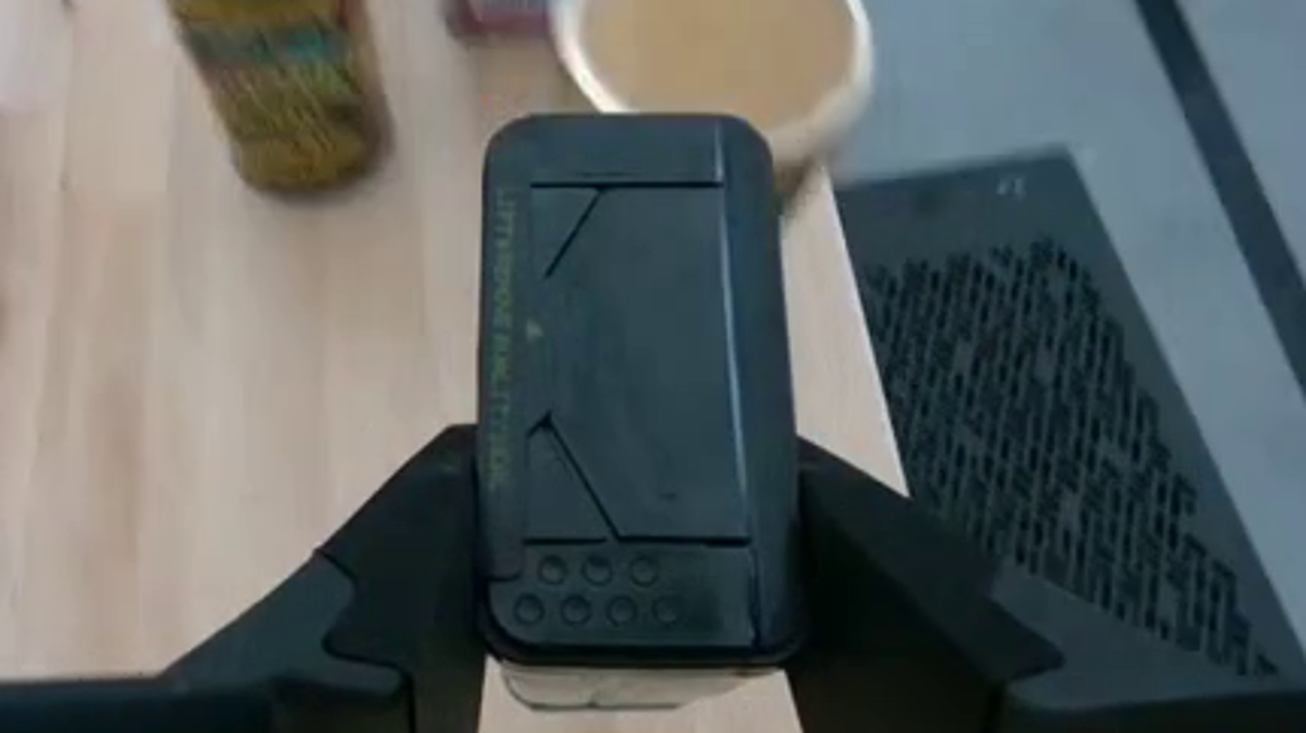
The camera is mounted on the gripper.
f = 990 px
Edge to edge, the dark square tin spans 3 cm.
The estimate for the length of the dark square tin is 5 cm.
